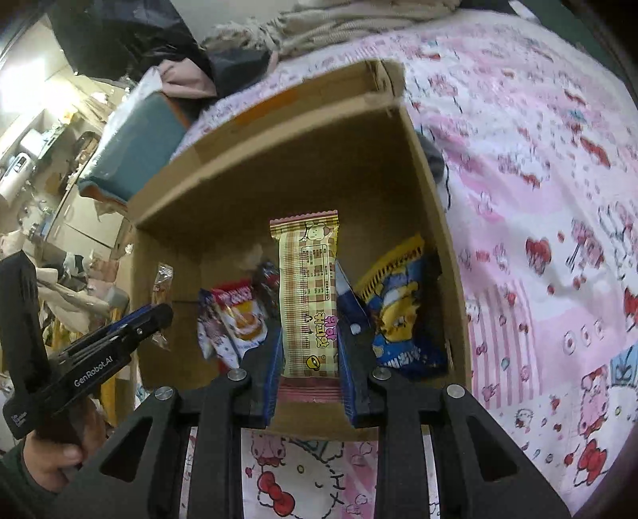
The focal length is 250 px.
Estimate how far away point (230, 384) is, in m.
0.072
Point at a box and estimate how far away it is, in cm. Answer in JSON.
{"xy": [335, 141], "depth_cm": 15.1}
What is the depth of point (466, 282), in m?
0.183
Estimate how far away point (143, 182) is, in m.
0.511
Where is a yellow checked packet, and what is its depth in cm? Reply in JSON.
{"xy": [306, 238], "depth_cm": 12.8}
